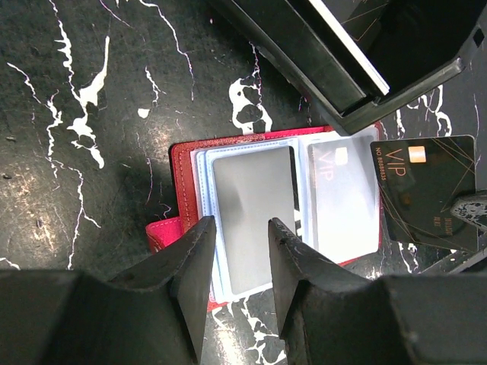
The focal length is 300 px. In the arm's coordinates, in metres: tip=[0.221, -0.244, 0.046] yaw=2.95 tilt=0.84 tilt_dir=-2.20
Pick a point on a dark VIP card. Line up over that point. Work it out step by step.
Dark VIP card: pixel (424, 172)
Where the gripper would land: (222, 213)
Offset right in the image ≈ 0.113 m
Offset up in the image ≈ 0.024 m
Image right, in the arm's axes = (cos(yaw), sin(yaw)) = (cos(2.95), sin(2.95)) = (-0.982, 0.190)
Image up, in the arm's axes = (-sin(yaw), cos(yaw)) = (-0.190, -0.982)
Move = offset right × image right + offset up × image up = 0.113 × (-0.982, 0.190) + 0.024 × (-0.190, -0.982) = (-0.116, -0.002) m
Goal = tip + move = (0.221, -0.244) + (-0.116, -0.002) = (0.105, -0.246) m
Length of the move = √((-0.116)² + (-0.002)²) = 0.116 m
Lined up to begin with (within 0.02 m)? 0.116 ≥ 0.02, so no
